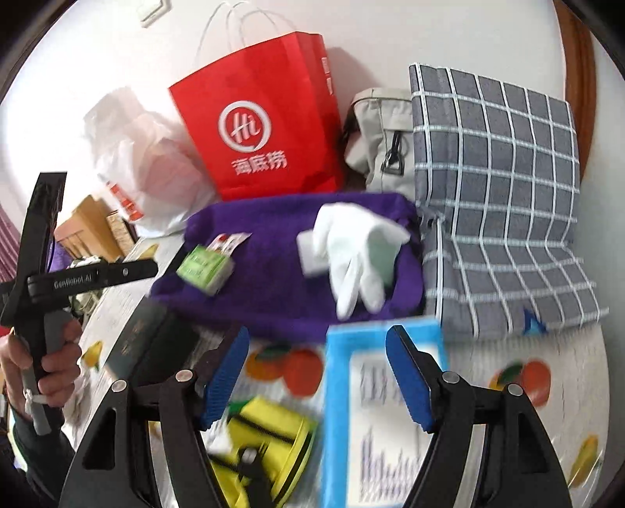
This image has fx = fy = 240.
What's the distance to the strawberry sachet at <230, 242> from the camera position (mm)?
352
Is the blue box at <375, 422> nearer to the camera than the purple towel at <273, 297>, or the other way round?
blue box
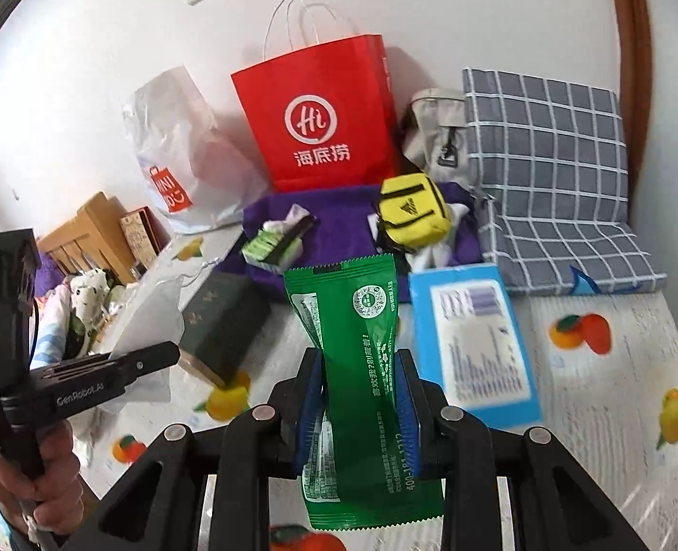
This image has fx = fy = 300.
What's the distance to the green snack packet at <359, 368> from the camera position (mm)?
118
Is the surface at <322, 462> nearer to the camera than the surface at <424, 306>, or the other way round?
surface at <322, 462>
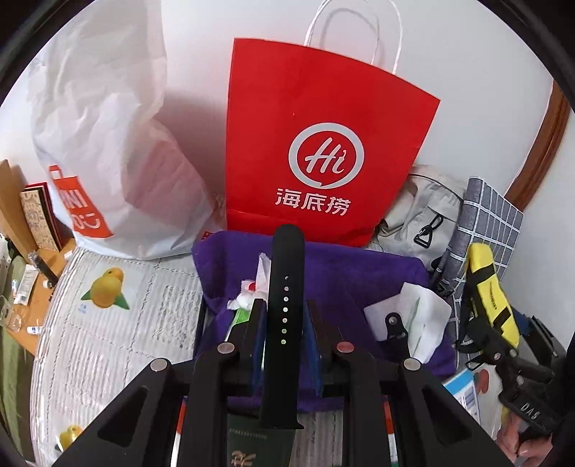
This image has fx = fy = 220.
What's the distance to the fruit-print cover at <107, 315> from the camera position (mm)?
210
